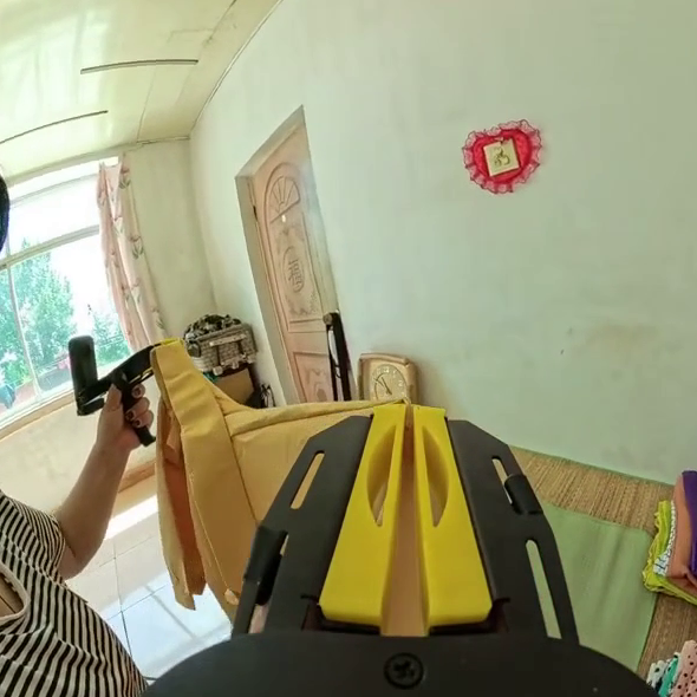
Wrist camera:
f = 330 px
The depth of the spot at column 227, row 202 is 221.1 cm.
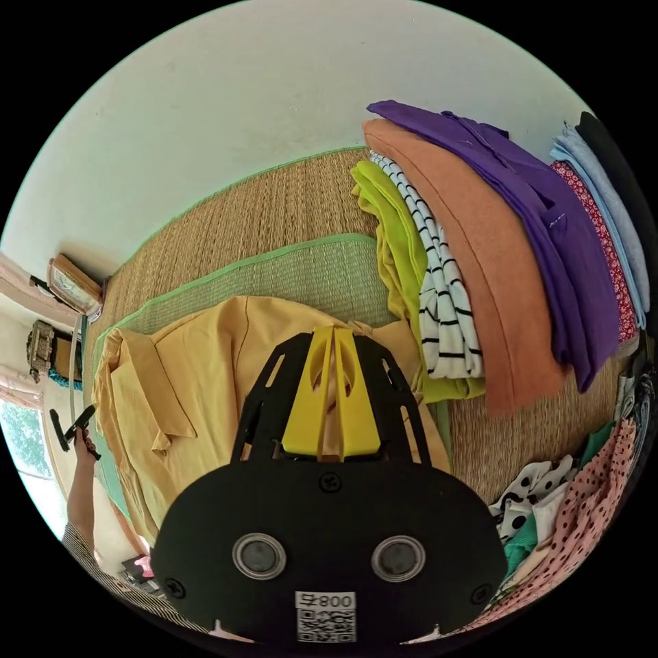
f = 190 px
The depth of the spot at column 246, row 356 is 18.9 cm.
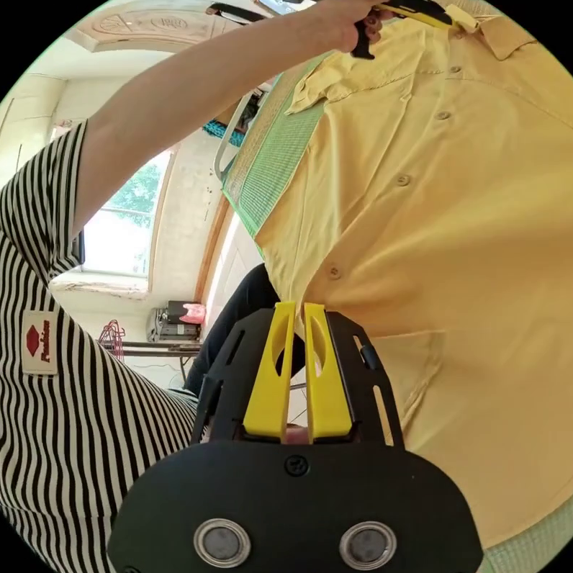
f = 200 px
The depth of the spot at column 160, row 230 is 233.2 cm.
